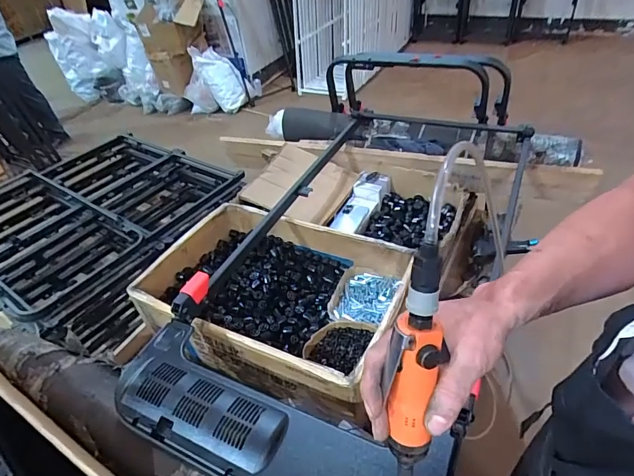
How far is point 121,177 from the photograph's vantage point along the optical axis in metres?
2.611

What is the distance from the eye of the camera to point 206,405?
22.53 inches

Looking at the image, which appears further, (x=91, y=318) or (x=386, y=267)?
(x=91, y=318)

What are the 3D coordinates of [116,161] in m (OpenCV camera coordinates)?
(-1.250, -0.476, 2.588)

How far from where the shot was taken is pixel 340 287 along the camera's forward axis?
958 mm

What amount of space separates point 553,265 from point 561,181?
0.752 m

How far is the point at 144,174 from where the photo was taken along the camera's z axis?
2.448 metres

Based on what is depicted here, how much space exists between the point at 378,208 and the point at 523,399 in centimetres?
78.5

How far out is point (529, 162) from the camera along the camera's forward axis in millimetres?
1070

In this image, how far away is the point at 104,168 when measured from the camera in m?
2.551

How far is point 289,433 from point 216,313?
428mm

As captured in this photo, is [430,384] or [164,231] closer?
[430,384]

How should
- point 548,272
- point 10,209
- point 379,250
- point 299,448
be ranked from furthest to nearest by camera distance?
point 10,209 > point 379,250 > point 299,448 > point 548,272

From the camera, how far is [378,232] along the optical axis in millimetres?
1087

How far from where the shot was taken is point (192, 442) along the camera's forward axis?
0.539 meters

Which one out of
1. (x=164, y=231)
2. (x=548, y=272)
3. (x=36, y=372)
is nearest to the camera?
(x=548, y=272)

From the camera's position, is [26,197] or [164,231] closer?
[164,231]

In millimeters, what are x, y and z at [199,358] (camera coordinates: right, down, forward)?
(-243, 251, 862)

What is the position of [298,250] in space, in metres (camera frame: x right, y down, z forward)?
(-0.046, 0.032, 1.033)

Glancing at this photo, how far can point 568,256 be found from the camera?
1.327 feet

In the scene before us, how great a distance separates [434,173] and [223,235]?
0.590 m

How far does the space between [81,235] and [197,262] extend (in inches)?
53.00

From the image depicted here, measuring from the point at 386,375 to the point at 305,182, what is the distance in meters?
0.740
